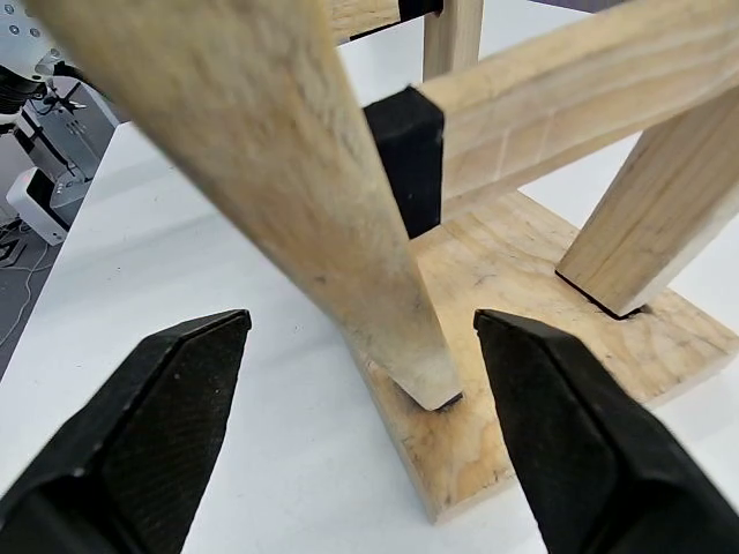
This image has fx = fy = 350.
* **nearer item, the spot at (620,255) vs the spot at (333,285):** spot at (333,285)
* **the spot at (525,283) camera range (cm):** 19.3
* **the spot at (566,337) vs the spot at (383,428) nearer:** spot at (566,337)
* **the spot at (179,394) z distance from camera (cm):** 6.6
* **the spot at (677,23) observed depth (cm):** 7.0
